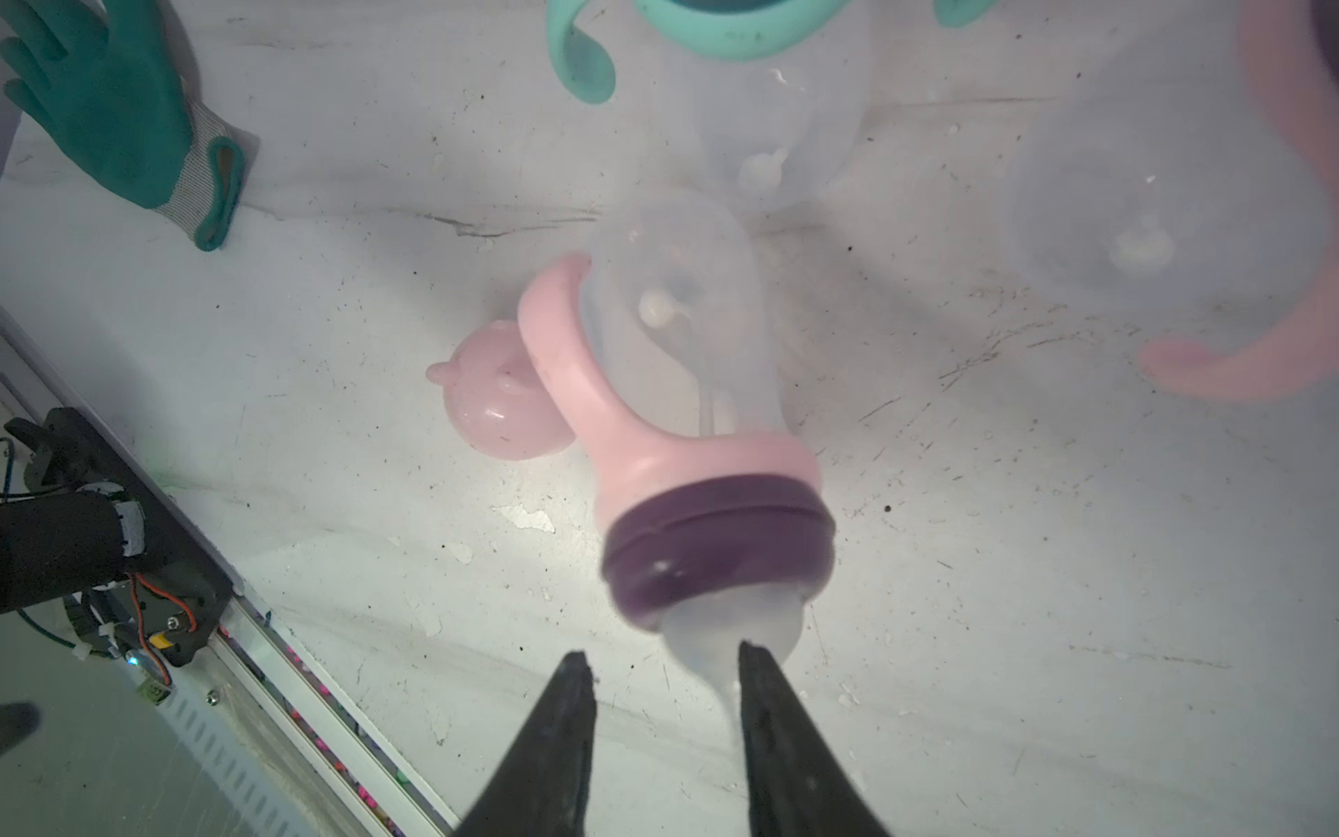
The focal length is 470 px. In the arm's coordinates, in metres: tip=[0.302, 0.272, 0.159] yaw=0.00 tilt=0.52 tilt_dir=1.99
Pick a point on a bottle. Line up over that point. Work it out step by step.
Bottle: at (1174, 184)
Spot straight below the gripper: (729, 519)
Gap right in the picture ≈ 0.176 m
Gap up in the picture ≈ 0.136 m
Picture right, in the arm's axes = (cos(yaw), sin(yaw)) = (cos(0.00), sin(0.00)) = (1.000, 0.000)
Picture up, in the arm's axes = (-sin(yaw), cos(yaw)) = (0.000, 1.000)
Move = gap right × picture right + gap up × picture up = 0.176 × (1.000, 0.000) + 0.136 × (0.000, 1.000) = (0.176, 0.136) m
Goal = tip + move = (0.302, 0.272) + (0.176, 0.136) = (0.478, 0.408) m
Distance to move = √(0.176² + 0.136²) = 0.222 m
Already lined up (within 0.02 m)? 0.222 ≥ 0.02, so no
